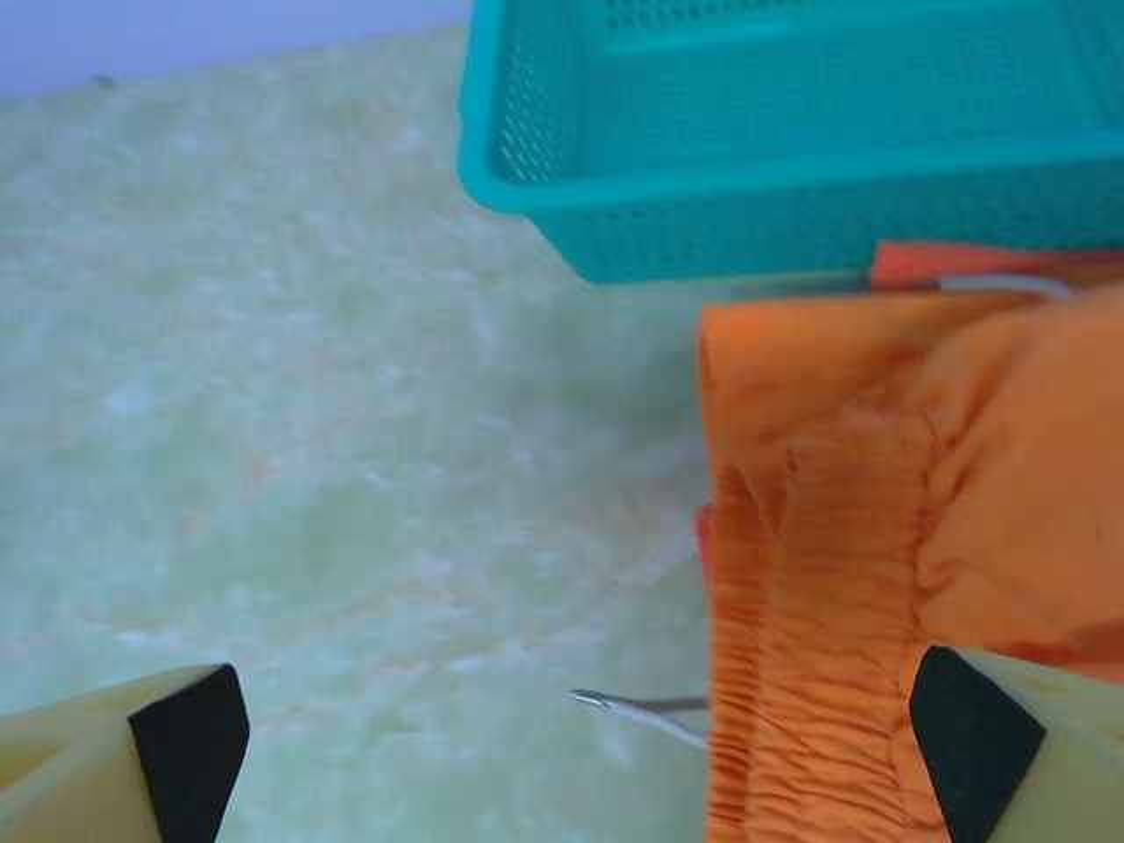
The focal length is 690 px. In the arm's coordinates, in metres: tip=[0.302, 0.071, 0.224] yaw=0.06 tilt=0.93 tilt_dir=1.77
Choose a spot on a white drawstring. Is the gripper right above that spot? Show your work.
White drawstring: pixel (641, 708)
Where the gripper would land: (678, 751)
Gap right in the image ≈ -0.013 m
Gap up in the image ≈ 0.016 m
Image right, in the arm's axes = (cos(yaw), sin(yaw)) = (cos(0.06), sin(0.06)) = (0.998, 0.060)
Image up, in the arm's axes = (-sin(yaw), cos(yaw)) = (-0.060, 0.998)
Move = gap right · image right + gap up · image up = -0.013 · (0.998, 0.060) + 0.016 · (-0.060, 0.998) = (-0.014, 0.015) m
New position = tip + move = (0.302, 0.071) + (-0.014, 0.015) = (0.288, 0.086) m
Length of the move = √((-0.014)² + 0.015²) = 0.021 m
Lined up (within 0.02 m)? 0.021 ≥ 0.02, so no
